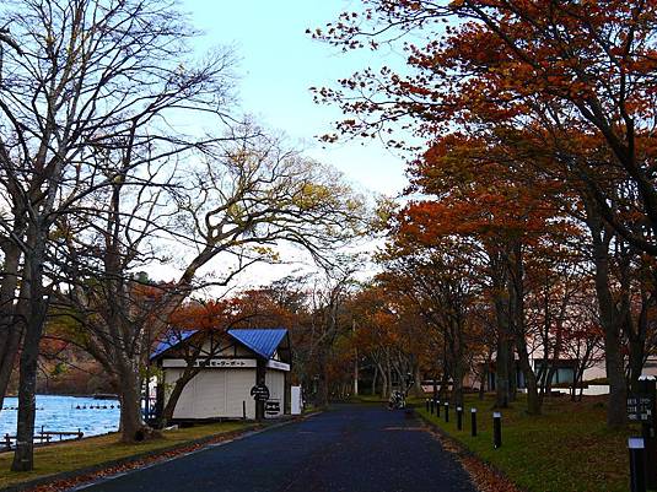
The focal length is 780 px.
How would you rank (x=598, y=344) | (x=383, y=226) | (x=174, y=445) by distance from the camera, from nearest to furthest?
(x=174, y=445) < (x=383, y=226) < (x=598, y=344)

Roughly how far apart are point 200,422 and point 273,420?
3.61 m

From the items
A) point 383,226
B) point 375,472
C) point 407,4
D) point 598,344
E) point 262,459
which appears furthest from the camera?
point 598,344

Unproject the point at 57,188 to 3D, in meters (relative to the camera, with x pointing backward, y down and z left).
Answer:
(-14.91, -1.11, 5.22)

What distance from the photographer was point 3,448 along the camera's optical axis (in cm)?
2822

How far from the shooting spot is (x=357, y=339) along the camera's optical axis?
61662 mm

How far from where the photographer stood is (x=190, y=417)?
37.9 meters

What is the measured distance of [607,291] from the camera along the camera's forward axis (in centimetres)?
1734

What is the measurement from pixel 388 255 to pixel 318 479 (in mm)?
15036

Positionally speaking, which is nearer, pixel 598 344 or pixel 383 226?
pixel 383 226

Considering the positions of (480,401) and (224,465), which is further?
(480,401)

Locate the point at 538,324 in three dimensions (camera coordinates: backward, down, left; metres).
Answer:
(-33.55, 3.40, -9.08)

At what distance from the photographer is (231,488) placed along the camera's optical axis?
435 inches

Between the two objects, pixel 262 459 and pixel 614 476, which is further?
pixel 262 459

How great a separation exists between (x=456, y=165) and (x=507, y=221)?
5.92 m

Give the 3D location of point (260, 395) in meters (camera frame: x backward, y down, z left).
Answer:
(-36.55, 7.07, 3.19)

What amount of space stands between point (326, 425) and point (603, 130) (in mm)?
24634

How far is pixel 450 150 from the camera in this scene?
1239cm

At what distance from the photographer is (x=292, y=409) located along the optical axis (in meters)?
45.4

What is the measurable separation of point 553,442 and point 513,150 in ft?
21.6

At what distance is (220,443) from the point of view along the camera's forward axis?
22492 millimetres

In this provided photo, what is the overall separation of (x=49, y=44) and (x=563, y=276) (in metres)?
19.2

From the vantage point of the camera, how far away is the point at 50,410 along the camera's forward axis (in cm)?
7569
